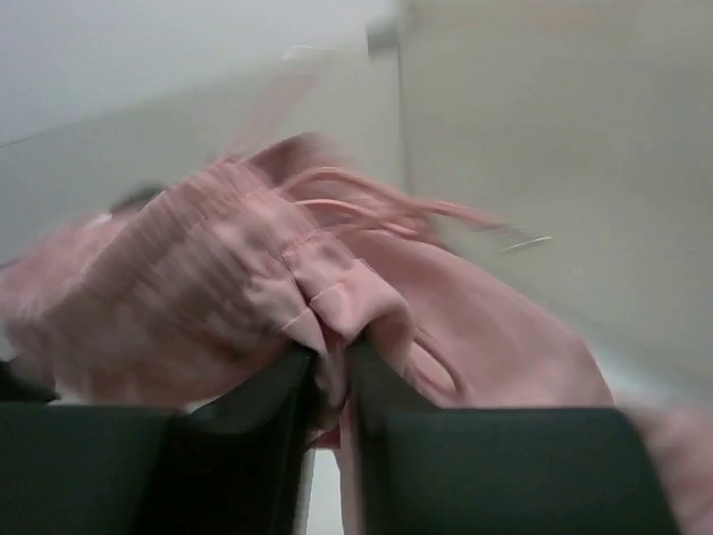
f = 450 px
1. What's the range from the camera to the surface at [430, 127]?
99.4 cm
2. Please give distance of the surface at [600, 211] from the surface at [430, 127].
41.2 cm
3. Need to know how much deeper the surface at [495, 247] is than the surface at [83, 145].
29.8 cm
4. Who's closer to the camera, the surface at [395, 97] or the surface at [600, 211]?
the surface at [600, 211]
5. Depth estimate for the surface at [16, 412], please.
3.3 cm
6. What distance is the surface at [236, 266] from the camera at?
12.5 cm
